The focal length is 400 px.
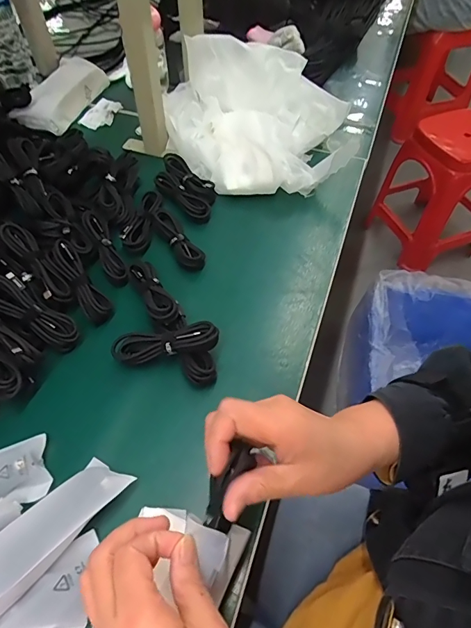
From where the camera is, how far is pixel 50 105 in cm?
66.2

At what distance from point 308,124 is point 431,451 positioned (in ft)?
1.719

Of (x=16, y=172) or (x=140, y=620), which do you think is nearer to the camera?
(x=140, y=620)

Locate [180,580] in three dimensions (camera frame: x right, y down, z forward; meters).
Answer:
(-0.033, 0.161, 0.241)

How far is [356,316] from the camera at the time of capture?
1139 millimetres

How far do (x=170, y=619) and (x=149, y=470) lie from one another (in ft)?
0.565

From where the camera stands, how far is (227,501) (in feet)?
0.817

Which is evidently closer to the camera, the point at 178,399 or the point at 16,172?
the point at 178,399

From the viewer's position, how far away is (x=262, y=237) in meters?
0.540

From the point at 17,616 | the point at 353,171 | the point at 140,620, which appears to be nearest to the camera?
the point at 140,620

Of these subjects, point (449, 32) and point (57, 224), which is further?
point (449, 32)

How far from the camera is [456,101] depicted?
79.80 inches

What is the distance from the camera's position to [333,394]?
47.02 inches

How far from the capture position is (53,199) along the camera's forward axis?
535mm

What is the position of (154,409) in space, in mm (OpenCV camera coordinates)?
(-84, 100, 416)

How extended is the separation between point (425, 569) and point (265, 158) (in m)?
0.488

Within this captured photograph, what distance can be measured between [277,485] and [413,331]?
114.6cm

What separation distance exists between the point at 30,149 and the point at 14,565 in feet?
1.680

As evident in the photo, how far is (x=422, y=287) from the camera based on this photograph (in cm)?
115.8

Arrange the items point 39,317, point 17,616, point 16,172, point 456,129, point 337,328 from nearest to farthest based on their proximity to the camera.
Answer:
1. point 17,616
2. point 39,317
3. point 16,172
4. point 456,129
5. point 337,328

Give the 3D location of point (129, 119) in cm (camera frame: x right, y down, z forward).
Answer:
(-18.8, -34.5, 70.8)

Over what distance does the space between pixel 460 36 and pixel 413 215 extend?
695 millimetres

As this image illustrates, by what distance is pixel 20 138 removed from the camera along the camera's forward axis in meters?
0.551
